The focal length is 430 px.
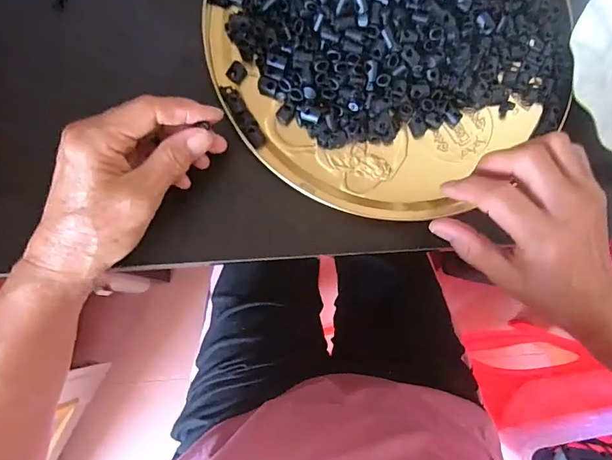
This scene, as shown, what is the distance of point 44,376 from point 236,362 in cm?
18.8

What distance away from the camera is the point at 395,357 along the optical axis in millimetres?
547

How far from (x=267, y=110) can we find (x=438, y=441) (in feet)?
1.002

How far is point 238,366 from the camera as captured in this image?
0.464m

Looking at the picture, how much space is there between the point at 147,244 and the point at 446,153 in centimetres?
24.0

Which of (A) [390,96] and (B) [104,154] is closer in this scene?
(B) [104,154]

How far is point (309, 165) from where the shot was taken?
356 millimetres

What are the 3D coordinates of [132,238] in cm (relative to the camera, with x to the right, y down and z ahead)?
(-11.1, 0.8, 31.6)

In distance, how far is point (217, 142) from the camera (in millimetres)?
341

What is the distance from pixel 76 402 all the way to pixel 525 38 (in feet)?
3.029

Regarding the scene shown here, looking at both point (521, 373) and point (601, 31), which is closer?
point (601, 31)

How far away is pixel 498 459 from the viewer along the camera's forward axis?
1.421 feet

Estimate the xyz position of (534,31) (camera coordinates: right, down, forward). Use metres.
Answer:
(0.196, -0.167, 0.363)

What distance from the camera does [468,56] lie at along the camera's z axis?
349mm

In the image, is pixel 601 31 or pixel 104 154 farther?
pixel 601 31

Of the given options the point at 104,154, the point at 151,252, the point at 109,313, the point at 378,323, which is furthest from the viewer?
the point at 109,313

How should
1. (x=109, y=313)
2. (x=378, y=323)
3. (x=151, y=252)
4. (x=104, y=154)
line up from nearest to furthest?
(x=104, y=154), (x=151, y=252), (x=378, y=323), (x=109, y=313)

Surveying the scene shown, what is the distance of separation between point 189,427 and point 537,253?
1.282 ft

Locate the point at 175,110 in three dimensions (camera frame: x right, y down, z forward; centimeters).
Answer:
(-7.9, -7.3, 30.8)

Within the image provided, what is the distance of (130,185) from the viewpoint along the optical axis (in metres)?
0.298

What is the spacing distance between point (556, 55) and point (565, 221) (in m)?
0.193

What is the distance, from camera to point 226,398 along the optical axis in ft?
1.504

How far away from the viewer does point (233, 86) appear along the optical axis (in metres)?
0.370
